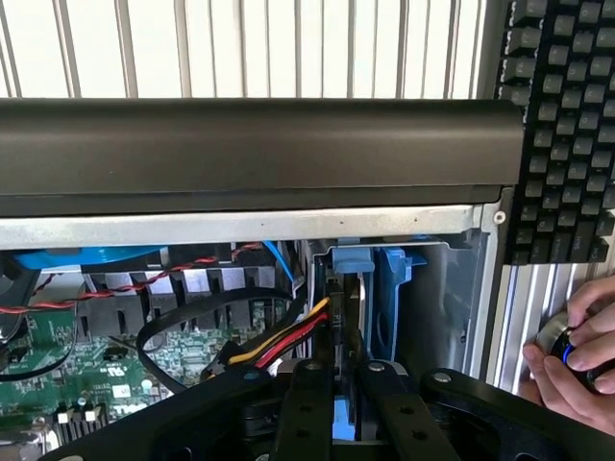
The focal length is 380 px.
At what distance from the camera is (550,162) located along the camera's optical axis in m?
0.293

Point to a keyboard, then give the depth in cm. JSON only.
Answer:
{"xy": [567, 125], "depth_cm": 28.3}

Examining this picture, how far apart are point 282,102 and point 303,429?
0.338 feet

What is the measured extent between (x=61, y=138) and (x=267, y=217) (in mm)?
71

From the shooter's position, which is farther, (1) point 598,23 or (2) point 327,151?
(1) point 598,23

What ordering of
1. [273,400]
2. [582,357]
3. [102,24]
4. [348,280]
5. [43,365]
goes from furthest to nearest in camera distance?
[582,357] → [43,365] → [102,24] → [348,280] → [273,400]

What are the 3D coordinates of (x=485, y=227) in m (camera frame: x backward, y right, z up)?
(-0.146, 0.069, 0.003)

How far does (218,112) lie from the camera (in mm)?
126

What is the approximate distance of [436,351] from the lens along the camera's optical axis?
20.5cm

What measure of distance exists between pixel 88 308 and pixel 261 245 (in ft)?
0.351

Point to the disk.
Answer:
[348, 423]

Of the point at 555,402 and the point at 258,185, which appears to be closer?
the point at 258,185

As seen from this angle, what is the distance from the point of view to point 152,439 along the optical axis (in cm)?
7.5

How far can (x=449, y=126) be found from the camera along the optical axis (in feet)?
0.443

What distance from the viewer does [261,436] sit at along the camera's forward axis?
0.101 m

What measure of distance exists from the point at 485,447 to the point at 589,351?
1.052 ft

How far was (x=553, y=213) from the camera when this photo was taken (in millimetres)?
307

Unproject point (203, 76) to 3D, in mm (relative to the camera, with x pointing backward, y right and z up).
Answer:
(-282, -78, 119)

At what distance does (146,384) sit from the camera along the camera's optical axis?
31.3 centimetres

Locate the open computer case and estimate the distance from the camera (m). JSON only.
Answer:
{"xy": [251, 144], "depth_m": 0.126}
